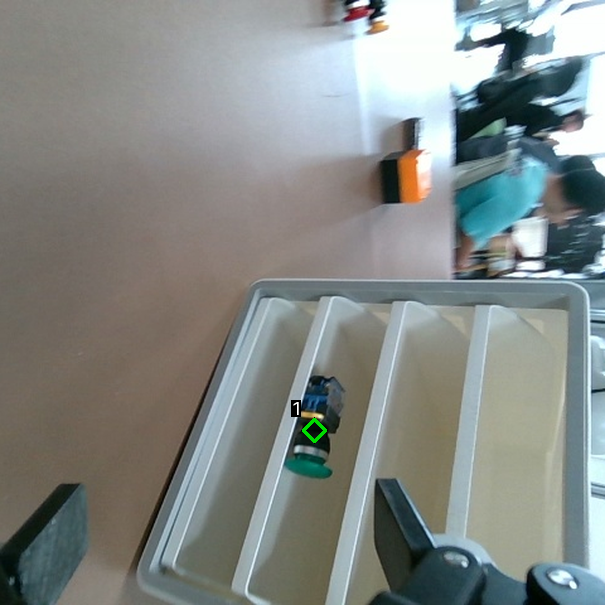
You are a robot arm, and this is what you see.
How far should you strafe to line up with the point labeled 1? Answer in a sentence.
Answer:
To be in line with the point labeled 1, the fingertips should slide 5.0 centimeters to the right.
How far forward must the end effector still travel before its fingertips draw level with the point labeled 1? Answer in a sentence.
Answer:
In the gripper's forward direction, the gap from the tips to the point labeled 1 measures 22.1 centimeters.
